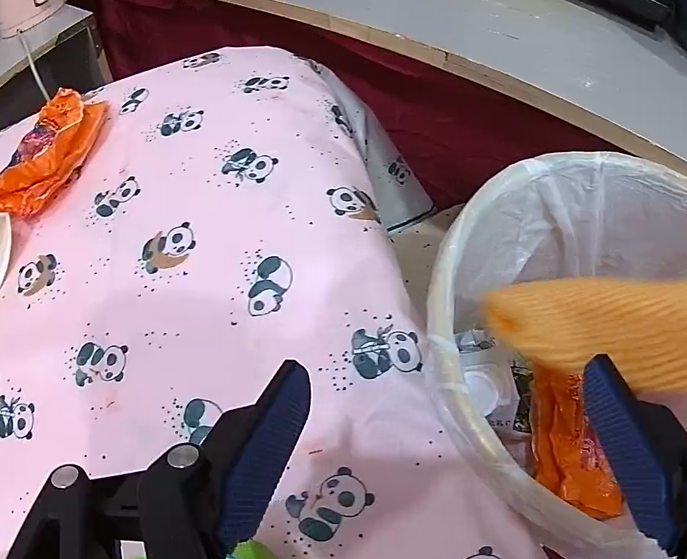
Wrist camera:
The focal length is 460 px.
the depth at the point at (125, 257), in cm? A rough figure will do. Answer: The depth is 25 centimetres.
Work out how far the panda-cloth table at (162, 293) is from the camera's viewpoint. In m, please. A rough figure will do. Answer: The camera is 0.24 metres from the panda-cloth table at (162, 293).
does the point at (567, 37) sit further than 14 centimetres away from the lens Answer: Yes.
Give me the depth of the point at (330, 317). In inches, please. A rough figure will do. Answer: About 9 inches from the camera.
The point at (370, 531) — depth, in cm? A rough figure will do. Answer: Maybe 17 centimetres.
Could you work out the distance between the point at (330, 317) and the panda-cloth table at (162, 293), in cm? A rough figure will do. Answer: Somewhere around 10 centimetres.
